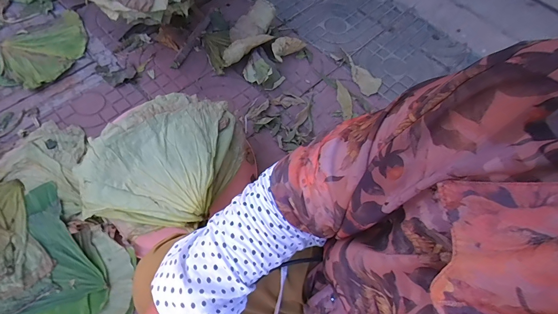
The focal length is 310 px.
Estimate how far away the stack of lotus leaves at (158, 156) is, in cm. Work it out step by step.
Endpoints: (74, 168), (238, 168)
Real size ≈ 40.8 cm
Size in the image = 238 - 74 = 164 px
Depth = focal length × real size / size in the image = 310 × 40.8 / 164 = 77.1 cm
